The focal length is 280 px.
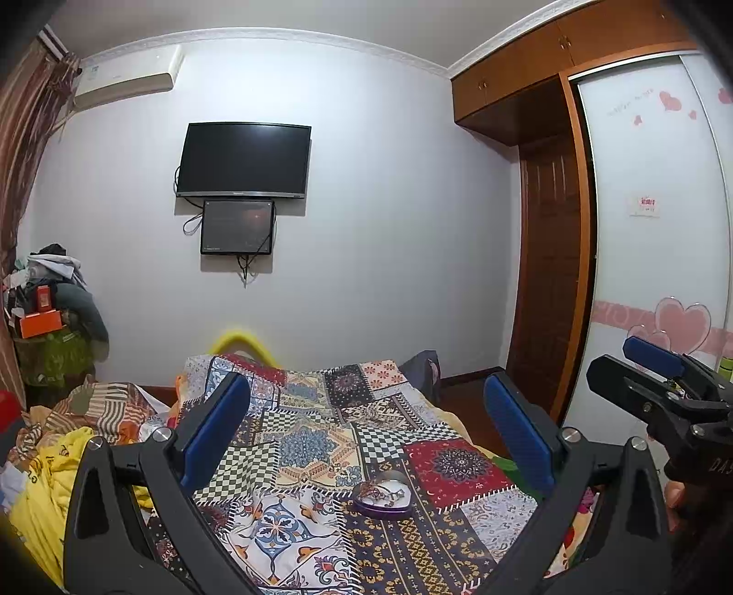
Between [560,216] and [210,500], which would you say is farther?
[560,216]

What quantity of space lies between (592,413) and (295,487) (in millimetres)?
1271

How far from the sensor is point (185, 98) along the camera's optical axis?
1.112 m

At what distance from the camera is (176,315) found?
131.9 centimetres

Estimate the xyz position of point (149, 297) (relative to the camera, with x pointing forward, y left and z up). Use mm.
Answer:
(1243, 1231, -15)

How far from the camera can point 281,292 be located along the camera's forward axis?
152.8cm

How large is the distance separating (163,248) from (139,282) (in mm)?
255

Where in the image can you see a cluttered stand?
[51, 321]

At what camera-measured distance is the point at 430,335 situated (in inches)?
75.87

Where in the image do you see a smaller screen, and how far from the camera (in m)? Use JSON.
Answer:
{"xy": [238, 228], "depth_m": 1.326}

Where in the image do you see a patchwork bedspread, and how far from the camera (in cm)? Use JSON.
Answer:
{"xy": [316, 435], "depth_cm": 54.1}

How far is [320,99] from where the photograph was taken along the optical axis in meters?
1.419

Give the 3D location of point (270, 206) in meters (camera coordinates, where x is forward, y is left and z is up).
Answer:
(1.371, 0.508, 0.468)

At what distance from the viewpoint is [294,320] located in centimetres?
157.5

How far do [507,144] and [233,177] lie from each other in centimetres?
210.6

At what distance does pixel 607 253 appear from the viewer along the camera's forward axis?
88.7 cm

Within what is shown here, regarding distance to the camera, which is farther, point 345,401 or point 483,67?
point 483,67

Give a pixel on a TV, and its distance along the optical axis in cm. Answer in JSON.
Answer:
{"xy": [243, 160], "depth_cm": 127.4}

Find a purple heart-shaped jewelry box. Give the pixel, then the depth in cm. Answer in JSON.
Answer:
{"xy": [383, 497], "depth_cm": 37.0}

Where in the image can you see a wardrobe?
[660,256]

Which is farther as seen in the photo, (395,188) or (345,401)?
(395,188)

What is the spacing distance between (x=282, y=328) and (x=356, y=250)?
62.8cm

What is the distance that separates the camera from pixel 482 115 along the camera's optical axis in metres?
1.552
